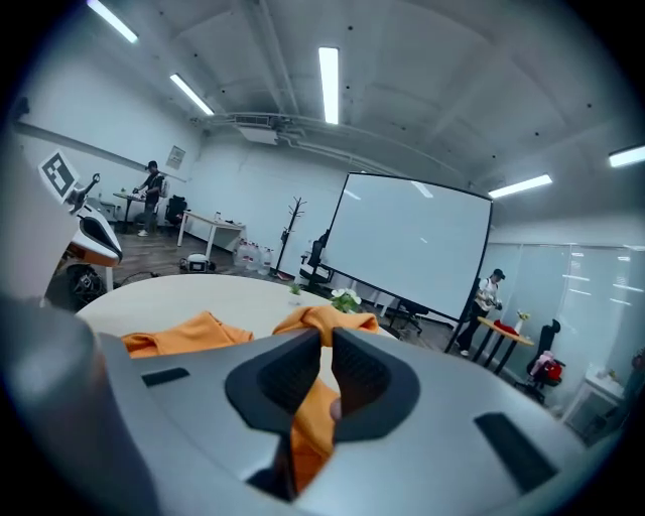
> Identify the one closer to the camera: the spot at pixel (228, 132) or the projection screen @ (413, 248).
projection screen @ (413, 248)
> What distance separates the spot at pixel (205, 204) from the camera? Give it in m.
3.33
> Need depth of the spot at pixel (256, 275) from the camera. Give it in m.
2.75
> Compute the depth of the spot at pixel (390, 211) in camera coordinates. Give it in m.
1.09
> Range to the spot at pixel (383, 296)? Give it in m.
3.22
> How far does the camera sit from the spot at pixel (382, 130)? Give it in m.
2.60
